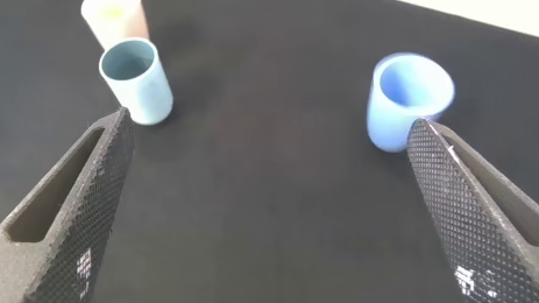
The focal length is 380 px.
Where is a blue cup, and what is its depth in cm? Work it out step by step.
Pixel: (411, 97)
Edge pixels: (367, 131), (435, 63)
Apparent size = √((435 − 367)² + (131 − 63)²) = 96 px
Physical size ≈ 10.5 cm
Distance from the camera = focal length × physical size ÷ apparent size = 380 × 10.5 ÷ 96 = 41.6 cm
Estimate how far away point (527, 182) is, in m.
0.44
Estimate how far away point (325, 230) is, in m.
0.43
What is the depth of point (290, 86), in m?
0.54
